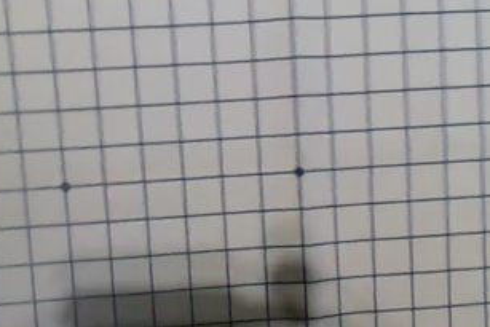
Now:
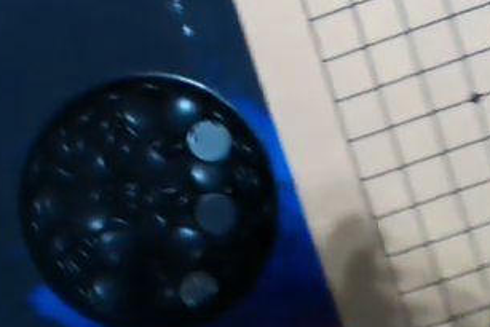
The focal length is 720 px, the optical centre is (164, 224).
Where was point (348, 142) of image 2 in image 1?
out of view
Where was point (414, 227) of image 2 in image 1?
out of view
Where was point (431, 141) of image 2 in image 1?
[19, 214]
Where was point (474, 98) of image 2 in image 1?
[64, 187]
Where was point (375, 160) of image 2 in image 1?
out of view
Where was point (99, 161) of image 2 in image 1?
out of view
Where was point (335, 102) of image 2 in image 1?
out of view
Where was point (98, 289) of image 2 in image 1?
out of view
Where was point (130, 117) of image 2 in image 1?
out of view
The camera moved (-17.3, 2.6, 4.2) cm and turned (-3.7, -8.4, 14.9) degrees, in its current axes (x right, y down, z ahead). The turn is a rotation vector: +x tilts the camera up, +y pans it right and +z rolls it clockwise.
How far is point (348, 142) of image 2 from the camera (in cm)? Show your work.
Same point in image 1: out of view, so can't triangulate
Depth ≈ 39.7 cm
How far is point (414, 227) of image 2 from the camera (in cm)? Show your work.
Same point in image 1: out of view, so can't triangulate
Depth ≈ 40.3 cm
